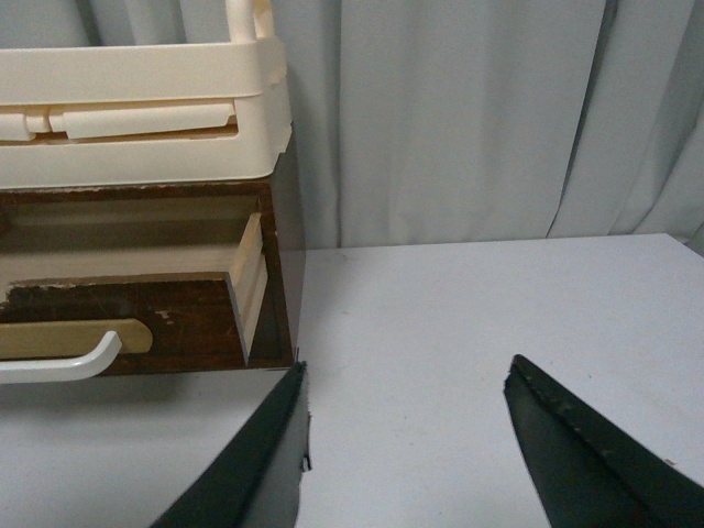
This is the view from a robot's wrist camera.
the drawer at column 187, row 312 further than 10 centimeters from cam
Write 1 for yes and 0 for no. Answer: 1
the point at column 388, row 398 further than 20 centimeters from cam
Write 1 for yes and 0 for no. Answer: 1
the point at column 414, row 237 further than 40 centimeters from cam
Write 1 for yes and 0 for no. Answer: 1
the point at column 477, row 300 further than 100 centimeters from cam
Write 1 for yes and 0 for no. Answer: 0
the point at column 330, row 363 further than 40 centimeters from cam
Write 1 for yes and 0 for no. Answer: 1
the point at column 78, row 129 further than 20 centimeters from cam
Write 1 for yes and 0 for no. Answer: 1
